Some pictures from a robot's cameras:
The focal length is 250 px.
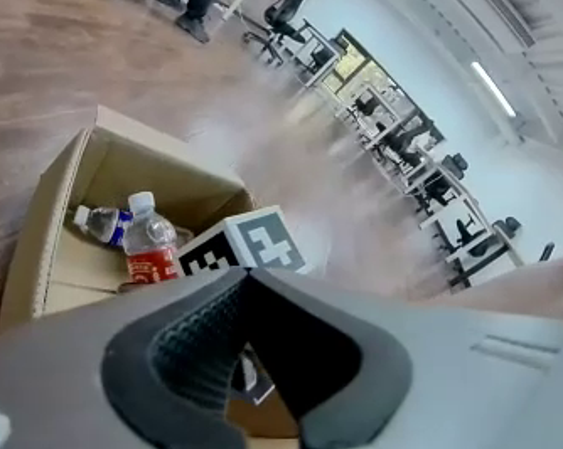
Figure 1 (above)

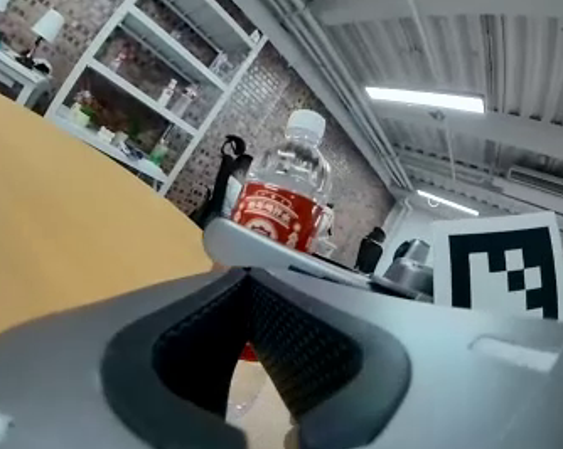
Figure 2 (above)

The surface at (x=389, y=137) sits 449 centimeters from the camera.
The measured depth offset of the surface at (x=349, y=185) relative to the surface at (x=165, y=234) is 412 centimeters.
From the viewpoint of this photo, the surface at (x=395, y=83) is 290 centimeters away.
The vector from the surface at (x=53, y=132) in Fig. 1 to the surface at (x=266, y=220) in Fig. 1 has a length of 53 centimeters.
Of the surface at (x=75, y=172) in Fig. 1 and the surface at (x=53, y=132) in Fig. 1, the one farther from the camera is the surface at (x=53, y=132) in Fig. 1.
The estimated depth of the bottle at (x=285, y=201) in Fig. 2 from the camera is 16 centimeters.
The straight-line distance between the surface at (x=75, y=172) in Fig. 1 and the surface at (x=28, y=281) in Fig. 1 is 13 centimeters.
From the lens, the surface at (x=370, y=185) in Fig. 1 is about 250 centimeters away.
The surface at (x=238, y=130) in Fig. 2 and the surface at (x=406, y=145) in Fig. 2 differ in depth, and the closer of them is the surface at (x=238, y=130) in Fig. 2.
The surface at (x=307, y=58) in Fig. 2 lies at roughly 273 centimeters from the camera.
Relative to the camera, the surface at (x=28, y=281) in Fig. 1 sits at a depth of 18 centimeters.
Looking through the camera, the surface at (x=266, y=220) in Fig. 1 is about 21 centimeters away.
